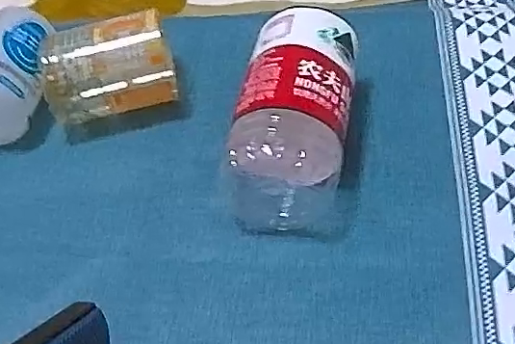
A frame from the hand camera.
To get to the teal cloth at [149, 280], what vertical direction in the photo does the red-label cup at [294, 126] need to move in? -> Down
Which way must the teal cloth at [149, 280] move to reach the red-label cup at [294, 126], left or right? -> Right
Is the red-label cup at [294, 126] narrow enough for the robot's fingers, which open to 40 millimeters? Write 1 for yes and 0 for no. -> 0
